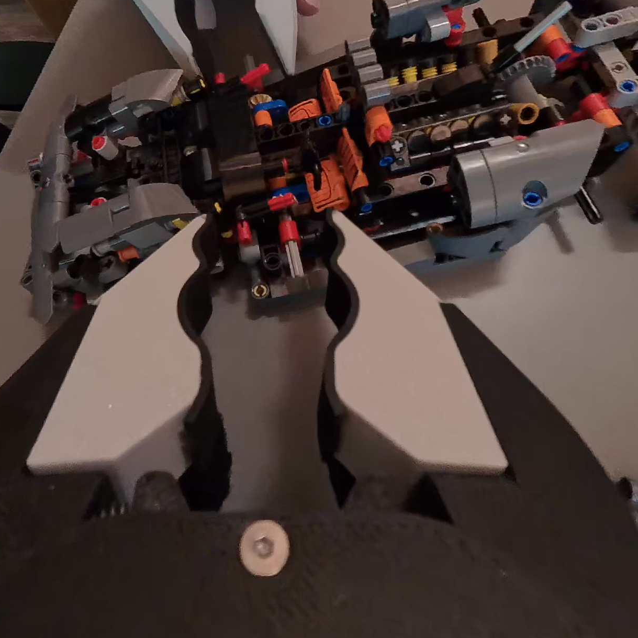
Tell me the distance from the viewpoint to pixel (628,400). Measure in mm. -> 164 mm.
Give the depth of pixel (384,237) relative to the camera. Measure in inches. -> 6.5 in.
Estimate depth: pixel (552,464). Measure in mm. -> 71 mm.
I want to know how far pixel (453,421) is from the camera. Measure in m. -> 0.075 m.
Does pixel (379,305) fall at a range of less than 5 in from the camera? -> Yes.
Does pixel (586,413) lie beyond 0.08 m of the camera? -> Yes.
